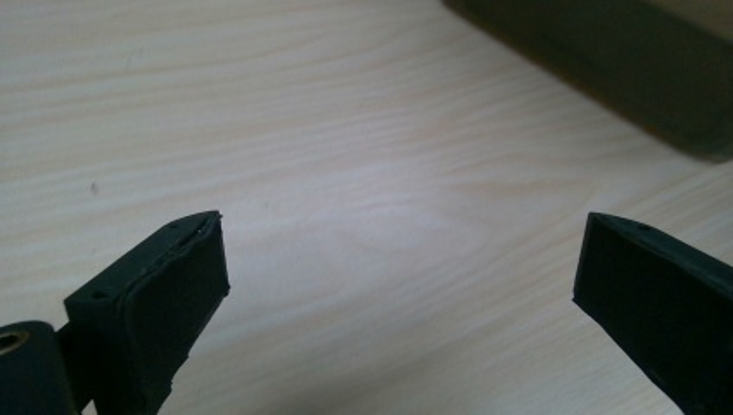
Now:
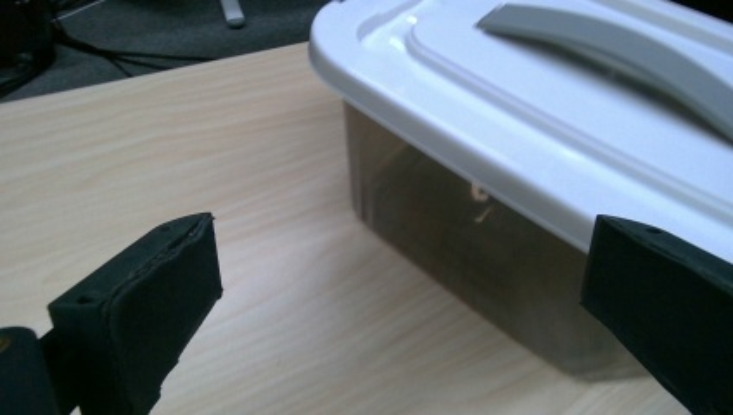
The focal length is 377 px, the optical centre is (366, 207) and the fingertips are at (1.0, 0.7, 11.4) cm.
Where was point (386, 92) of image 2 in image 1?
out of view
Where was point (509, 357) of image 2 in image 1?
[613, 131]
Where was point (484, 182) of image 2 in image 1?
out of view
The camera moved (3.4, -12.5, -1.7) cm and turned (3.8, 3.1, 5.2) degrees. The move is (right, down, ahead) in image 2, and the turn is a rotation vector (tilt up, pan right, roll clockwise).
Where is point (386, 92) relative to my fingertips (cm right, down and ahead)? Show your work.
Same point in image 1: out of view, so can't triangulate
Estimated depth ≈ 15.0 cm
Right of the camera = (x - centre x) × depth / focal length = (386 - 366) × 15.0 / 377 = 0.8 cm
Down from the camera = (y - centre y) × depth / focal length = (92 - 207) × 15.0 / 377 = -4.6 cm
Offset = (right, down, depth) - fingertips = (0.8, -4.6, 15.0) - (1.0, 0.7, 11.4) = (-0.2, -5.3, 3.6) cm
Would closing now pinch that exact spot? no
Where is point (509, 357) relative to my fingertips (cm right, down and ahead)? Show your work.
Same point in image 1: (613, 131)
Lens distortion: small
Corrected for the turn = (613, 131) rotated by (-3.8, -3.1, -5.2) degrees = (576, 139)
Shift in y = 139 - 357 = -218 px
Pixels from centre = 139 - 207 = -68 px
Depth = (focal length × move down - pixels from centre × move ahead) / shift = (377 × (-12.5) - (-68) × (-1.7)) / (-218) = (-4712.5 - 115.6) / (-218) = -4828.1 / (-218) = 22.1 cm
Right of the camera = (x - centre x) × depth / focal length = (509 - 366) × 22.1 / 377 = 8.4 cm
Down from the camera = (y - centre y) × depth / focal length = (357 - 207) × 22.1 / 377 = 8.8 cm
Offset = (right, down, depth) - fingertips = (8.4, 8.8, 22.1) - (1.0, 0.7, 11.4) = (7.4, 8.1, 10.7) cm
Would closing now pinch that exact spot? no
